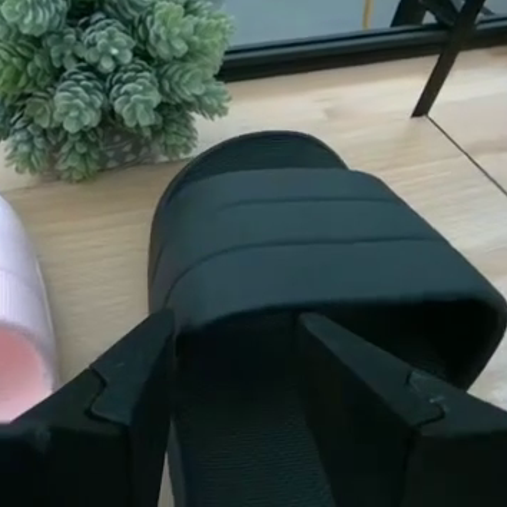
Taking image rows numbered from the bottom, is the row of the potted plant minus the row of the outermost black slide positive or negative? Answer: positive
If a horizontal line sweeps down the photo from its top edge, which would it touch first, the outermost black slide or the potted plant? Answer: the potted plant
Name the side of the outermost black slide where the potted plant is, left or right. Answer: left
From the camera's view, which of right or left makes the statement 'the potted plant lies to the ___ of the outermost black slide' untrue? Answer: right
